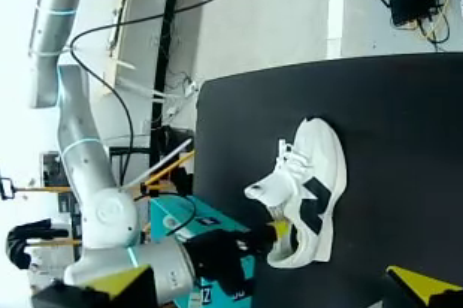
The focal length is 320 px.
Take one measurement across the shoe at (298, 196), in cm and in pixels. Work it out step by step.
True size ≈ 23.0 cm
Edge pixels: (287, 144), (313, 260)
Apparent size = √((313 - 287)² + (260 - 144)²) = 119 px
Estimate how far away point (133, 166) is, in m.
3.388
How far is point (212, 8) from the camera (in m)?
2.627
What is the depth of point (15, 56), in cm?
238.6
